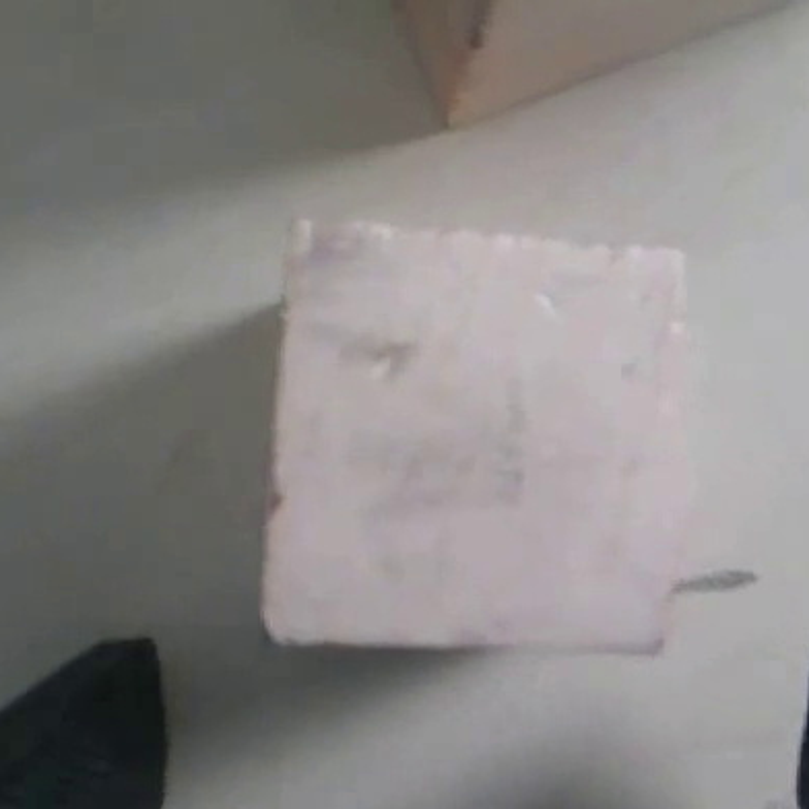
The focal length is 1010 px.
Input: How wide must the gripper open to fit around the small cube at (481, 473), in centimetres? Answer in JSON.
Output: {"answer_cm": 3.9}
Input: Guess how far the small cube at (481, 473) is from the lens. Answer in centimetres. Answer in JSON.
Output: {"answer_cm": 9.5}
